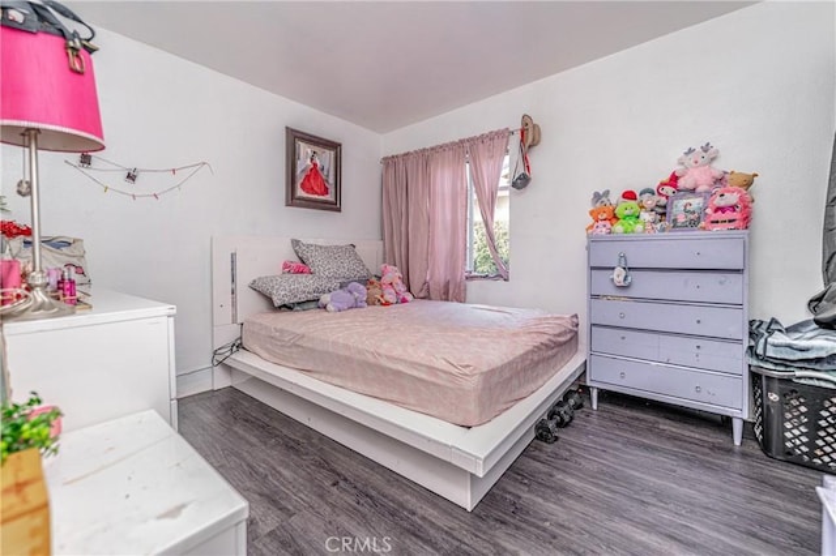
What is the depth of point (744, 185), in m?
2.02
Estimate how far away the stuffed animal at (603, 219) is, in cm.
237.3
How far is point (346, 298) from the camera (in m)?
2.73
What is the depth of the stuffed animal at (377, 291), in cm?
302.9
